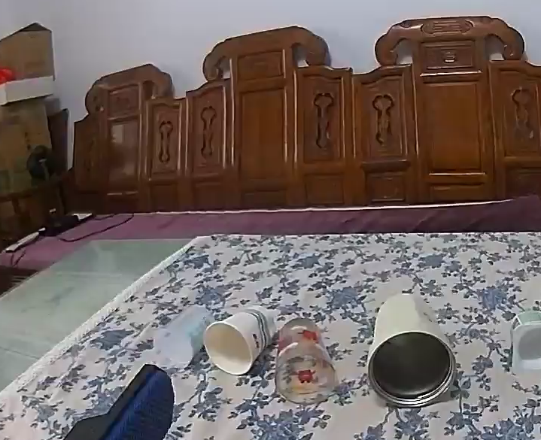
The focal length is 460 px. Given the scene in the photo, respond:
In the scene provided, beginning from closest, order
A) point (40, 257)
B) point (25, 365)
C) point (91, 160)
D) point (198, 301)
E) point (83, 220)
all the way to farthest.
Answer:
point (25, 365)
point (198, 301)
point (40, 257)
point (83, 220)
point (91, 160)

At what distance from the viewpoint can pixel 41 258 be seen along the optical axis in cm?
154.9

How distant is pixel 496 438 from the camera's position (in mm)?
363

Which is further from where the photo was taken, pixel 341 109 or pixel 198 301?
pixel 341 109

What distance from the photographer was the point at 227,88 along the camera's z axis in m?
1.80

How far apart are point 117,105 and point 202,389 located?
179.2cm

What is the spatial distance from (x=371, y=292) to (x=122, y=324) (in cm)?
41.2

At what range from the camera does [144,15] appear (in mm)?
1915

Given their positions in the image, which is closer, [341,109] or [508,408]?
[508,408]

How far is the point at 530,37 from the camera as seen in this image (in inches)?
52.21

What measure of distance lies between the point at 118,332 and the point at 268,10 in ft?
4.62

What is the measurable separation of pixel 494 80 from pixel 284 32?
2.584ft

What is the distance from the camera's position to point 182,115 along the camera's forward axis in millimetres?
1898

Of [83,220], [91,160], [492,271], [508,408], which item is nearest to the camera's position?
[508,408]

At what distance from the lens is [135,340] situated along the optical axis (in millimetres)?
667

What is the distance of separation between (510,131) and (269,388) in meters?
1.26

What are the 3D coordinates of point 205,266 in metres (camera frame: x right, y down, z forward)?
(-0.132, 0.092, 0.928)

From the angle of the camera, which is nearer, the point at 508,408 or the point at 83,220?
the point at 508,408

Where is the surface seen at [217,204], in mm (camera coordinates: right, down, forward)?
(-213, -63, 1838)

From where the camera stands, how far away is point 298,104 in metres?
1.68

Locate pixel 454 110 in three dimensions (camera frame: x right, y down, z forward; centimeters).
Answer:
(60.8, -37.6, 144.5)

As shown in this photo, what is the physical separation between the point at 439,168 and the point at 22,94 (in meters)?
1.89

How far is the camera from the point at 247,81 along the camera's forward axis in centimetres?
175.5
